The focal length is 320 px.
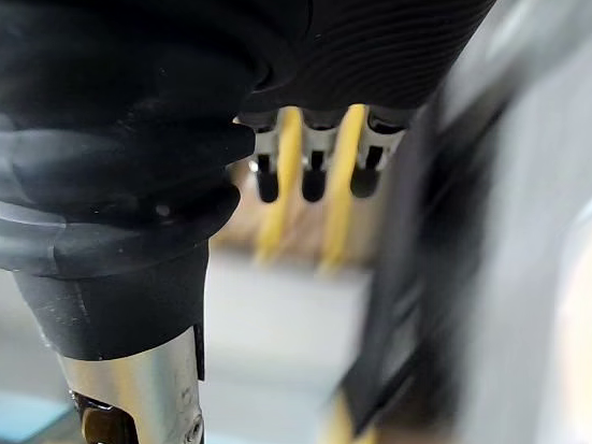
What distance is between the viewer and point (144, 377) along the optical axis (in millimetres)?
74

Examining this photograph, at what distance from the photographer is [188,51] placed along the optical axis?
0.050m

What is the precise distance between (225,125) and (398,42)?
0.044m

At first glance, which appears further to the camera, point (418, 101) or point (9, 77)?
point (418, 101)

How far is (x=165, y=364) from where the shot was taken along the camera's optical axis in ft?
0.251

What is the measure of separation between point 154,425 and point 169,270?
0.046 metres

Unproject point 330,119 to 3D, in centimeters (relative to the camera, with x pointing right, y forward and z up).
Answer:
(1.3, 13.2, 4.0)

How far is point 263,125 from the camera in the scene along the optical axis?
0.132 meters

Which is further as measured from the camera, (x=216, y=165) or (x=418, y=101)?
(x=418, y=101)

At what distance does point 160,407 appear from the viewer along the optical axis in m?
0.080

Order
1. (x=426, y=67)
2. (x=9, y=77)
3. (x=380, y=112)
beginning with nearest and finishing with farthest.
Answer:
(x=9, y=77)
(x=426, y=67)
(x=380, y=112)

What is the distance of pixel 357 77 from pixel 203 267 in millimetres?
63

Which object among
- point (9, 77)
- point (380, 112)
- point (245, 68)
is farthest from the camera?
point (380, 112)

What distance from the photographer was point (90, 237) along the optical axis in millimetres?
51

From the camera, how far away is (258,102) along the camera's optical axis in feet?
0.316

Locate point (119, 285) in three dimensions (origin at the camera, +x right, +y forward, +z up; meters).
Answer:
(-0.034, 0.060, -0.012)

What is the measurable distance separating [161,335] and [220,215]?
32 mm

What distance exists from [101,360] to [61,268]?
0.028m

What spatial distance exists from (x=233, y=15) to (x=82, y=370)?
0.256 feet

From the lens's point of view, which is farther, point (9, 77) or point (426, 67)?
point (426, 67)

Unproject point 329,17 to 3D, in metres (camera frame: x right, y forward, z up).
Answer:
(0.006, 0.067, 0.040)

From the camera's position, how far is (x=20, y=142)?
43mm

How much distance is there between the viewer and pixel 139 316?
2.60 inches
